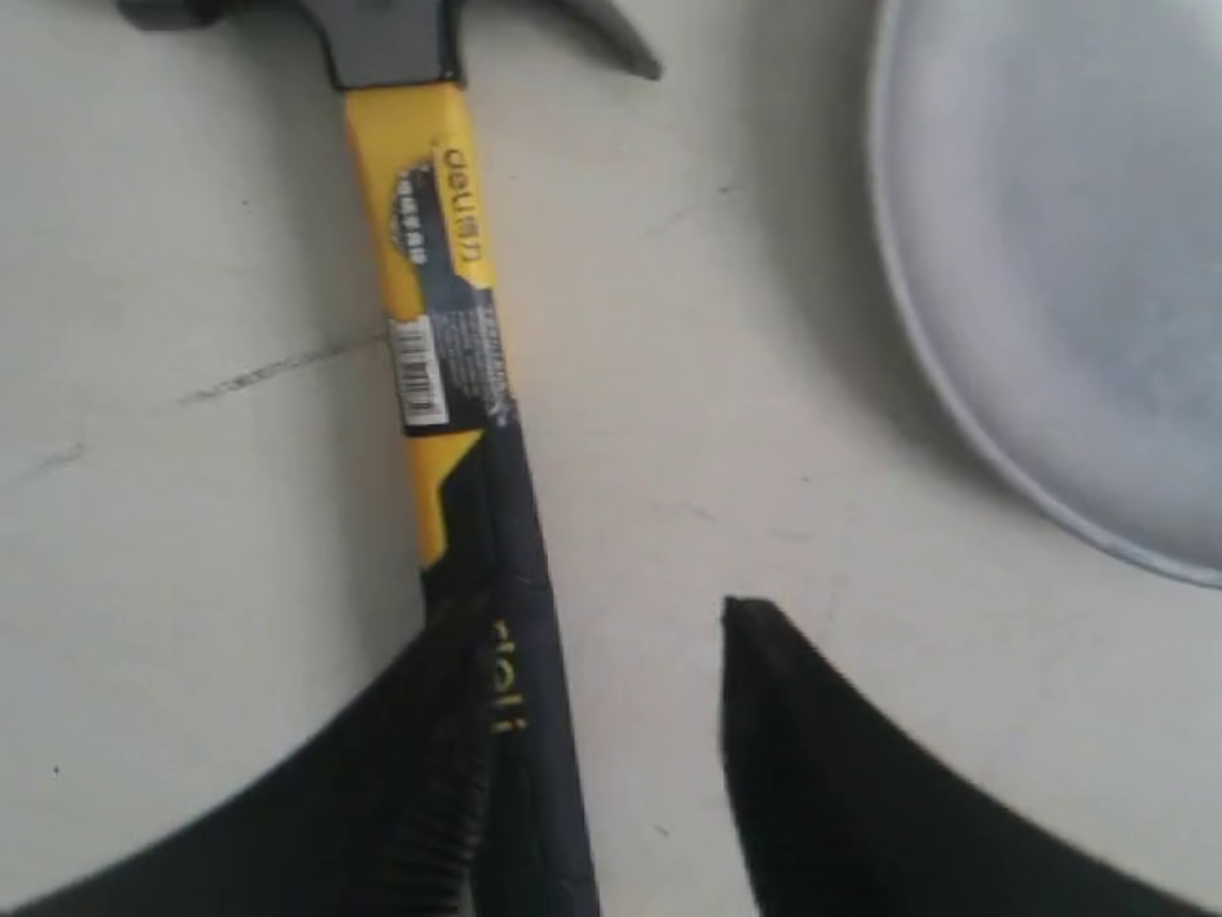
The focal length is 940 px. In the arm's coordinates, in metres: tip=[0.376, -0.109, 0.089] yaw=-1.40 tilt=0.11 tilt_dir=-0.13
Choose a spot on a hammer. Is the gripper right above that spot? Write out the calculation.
Hammer: pixel (451, 325)
Spot straight below the gripper: (600, 437)
Offset right in the image ≈ -0.031 m
Offset up in the image ≈ 0.030 m
Image right, in the arm's axes = (cos(yaw), sin(yaw)) = (cos(-1.40), sin(-1.40)) = (0.170, -0.985)
Image up, in the arm's axes = (-sin(yaw), cos(yaw)) = (0.985, 0.170)
Move = offset right * image right + offset up * image up = -0.031 * (0.170, -0.985) + 0.030 * (0.985, 0.170) = (0.024, 0.036) m
Goal = tip + move = (0.376, -0.109) + (0.024, 0.036) = (0.400, -0.073) m
Distance to move = sqrt(0.024^2 + 0.036^2) = 0.043 m
Lined up (within 0.02 m)? 0.043 >= 0.02, so no
